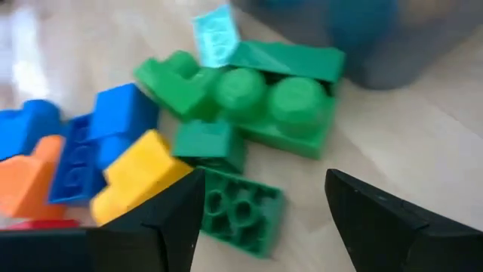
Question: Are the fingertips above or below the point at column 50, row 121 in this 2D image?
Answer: Below.

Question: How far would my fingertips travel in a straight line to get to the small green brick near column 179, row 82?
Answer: About 84 millimetres.

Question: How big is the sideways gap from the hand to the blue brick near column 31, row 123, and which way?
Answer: Left: 180 millimetres.

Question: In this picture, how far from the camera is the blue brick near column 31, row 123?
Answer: About 193 millimetres.

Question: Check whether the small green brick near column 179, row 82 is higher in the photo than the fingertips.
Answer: Yes.

